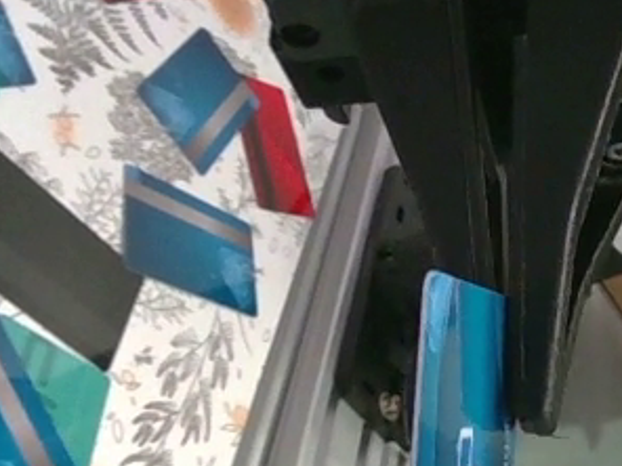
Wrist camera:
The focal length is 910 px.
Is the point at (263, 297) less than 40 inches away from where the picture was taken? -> Yes.
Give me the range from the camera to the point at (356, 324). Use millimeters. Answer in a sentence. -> The point at (356, 324) sits 504 millimeters from the camera.
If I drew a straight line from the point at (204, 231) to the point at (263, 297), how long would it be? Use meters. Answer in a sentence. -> The Euclidean distance from the point at (204, 231) to the point at (263, 297) measures 0.047 meters.
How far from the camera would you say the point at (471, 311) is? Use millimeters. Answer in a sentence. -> The camera is separated from the point at (471, 311) by 139 millimeters.
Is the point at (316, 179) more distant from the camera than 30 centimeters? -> Yes.
